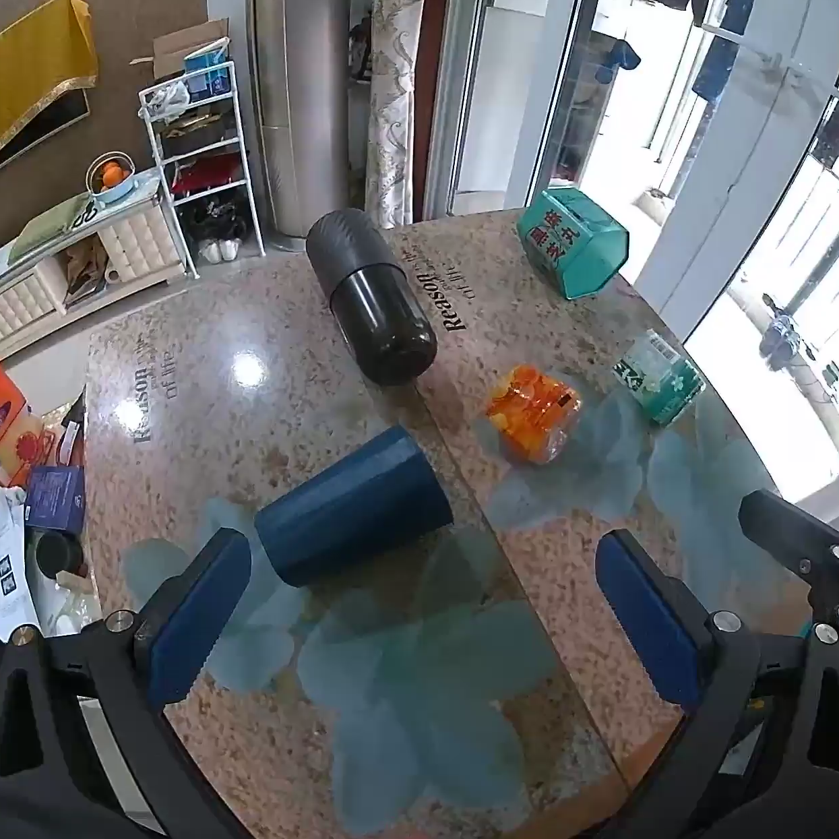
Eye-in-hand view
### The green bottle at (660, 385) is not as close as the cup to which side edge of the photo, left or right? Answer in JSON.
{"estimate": "left"}

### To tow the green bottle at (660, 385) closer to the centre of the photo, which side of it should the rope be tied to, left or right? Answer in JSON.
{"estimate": "left"}

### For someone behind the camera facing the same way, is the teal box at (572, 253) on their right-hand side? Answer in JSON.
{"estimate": "yes"}

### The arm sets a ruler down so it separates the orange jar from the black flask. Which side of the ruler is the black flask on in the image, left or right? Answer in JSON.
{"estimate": "left"}

